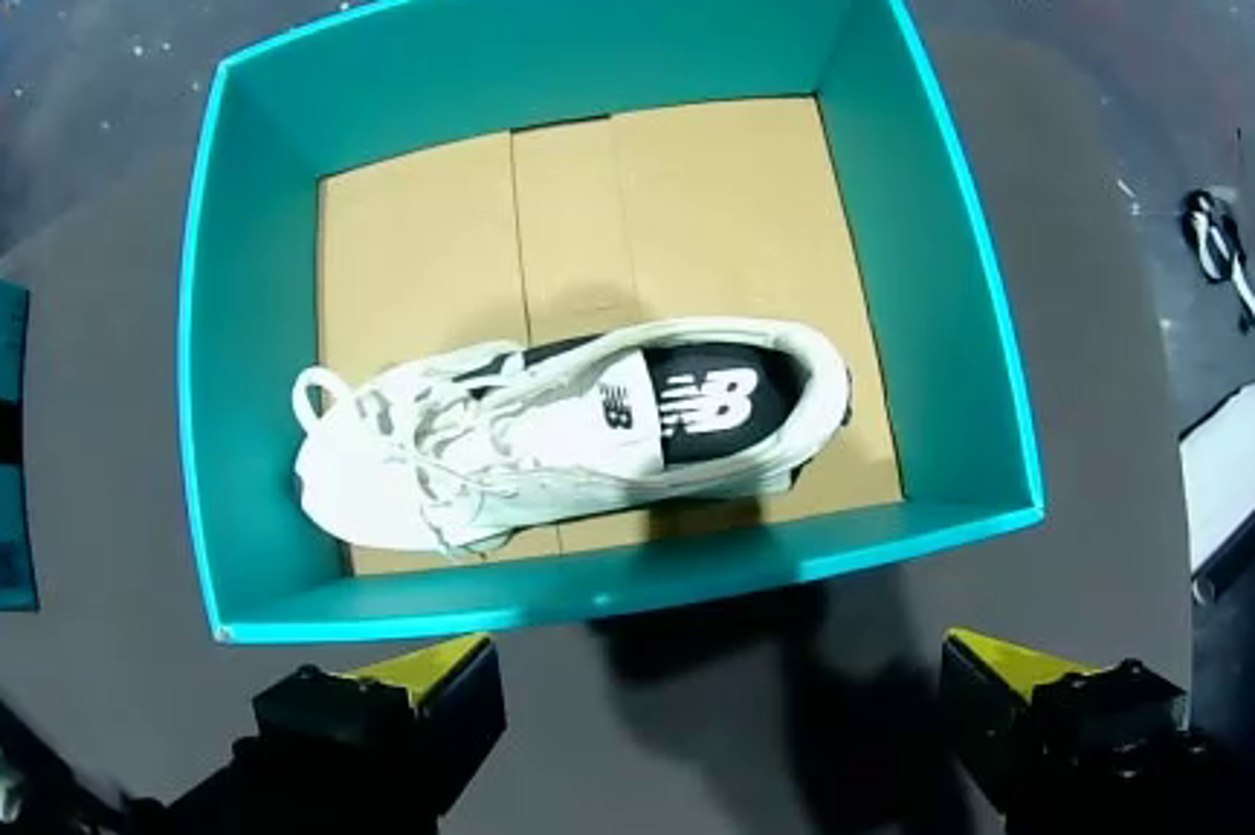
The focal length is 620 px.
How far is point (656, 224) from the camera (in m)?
0.368
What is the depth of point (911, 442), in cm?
34.9
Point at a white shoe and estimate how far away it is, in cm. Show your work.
Location: (563, 424)
Edge pixels: (561, 344), (585, 516)
Apparent size = √((585 - 561)² + (516 - 344)²) = 174 px
Physical size ≈ 7.6 cm
Distance from the camera = focal length × physical size / apparent size = 620 × 7.6 / 174 = 27.1 cm
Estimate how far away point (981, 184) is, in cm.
40.9
